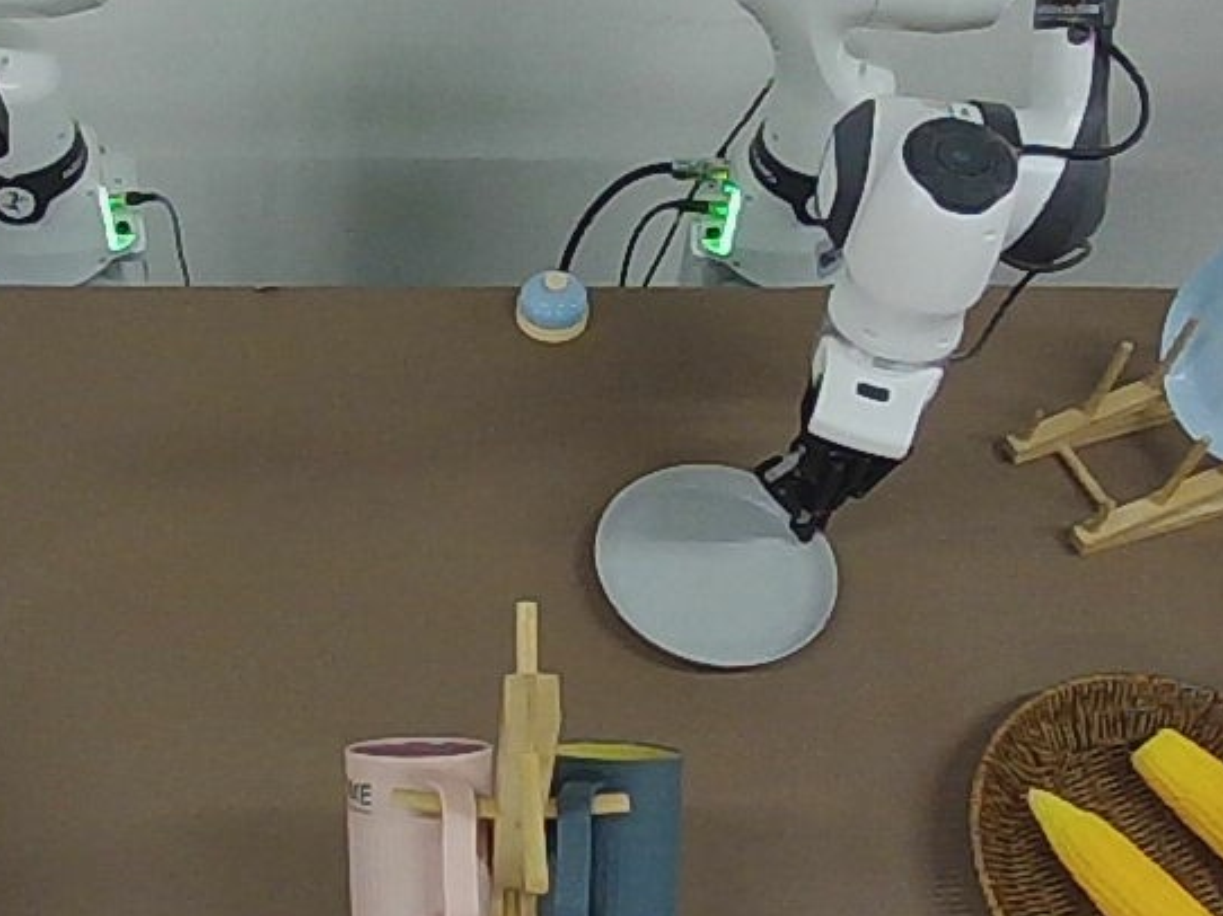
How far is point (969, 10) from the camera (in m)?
1.161
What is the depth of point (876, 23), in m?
1.191
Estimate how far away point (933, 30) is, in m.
1.186
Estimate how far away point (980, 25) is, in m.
1.181
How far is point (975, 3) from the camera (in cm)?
115.6
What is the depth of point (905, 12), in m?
1.171
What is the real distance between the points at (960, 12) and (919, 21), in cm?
3.3
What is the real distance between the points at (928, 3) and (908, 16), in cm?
2.0
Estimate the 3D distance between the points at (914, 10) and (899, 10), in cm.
1.3
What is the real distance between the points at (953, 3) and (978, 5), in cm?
2.2
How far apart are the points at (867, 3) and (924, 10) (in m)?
0.047
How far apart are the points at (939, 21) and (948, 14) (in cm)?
1.0
